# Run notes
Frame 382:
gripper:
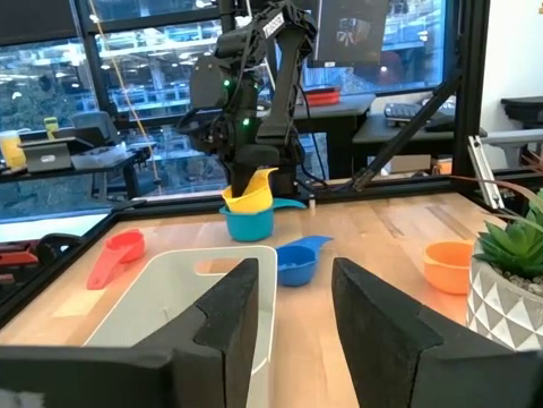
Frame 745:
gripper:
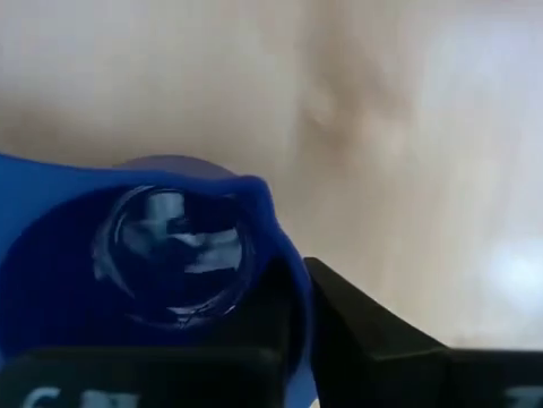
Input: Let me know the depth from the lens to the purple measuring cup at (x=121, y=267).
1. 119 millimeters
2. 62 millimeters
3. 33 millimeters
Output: 1. 119 millimeters
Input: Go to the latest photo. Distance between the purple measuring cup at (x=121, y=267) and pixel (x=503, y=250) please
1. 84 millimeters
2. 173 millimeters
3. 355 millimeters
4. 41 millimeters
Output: 2. 173 millimeters
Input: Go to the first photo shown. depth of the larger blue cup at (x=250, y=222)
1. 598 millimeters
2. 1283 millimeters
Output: 1. 598 millimeters
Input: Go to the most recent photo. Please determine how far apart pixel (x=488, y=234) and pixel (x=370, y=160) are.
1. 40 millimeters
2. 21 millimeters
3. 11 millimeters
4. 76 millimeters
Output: 4. 76 millimeters
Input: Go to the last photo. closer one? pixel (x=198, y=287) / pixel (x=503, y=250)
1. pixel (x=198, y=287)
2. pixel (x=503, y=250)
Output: 1. pixel (x=198, y=287)
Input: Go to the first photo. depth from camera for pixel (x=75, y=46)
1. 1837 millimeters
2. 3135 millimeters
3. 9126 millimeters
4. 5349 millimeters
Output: 2. 3135 millimeters
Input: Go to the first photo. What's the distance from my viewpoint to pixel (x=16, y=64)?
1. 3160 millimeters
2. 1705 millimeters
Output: 1. 3160 millimeters
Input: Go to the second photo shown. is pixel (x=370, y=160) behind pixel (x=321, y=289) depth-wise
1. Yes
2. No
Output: 1. Yes
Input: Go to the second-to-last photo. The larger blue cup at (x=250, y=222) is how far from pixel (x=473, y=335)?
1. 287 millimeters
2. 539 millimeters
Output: 2. 539 millimeters
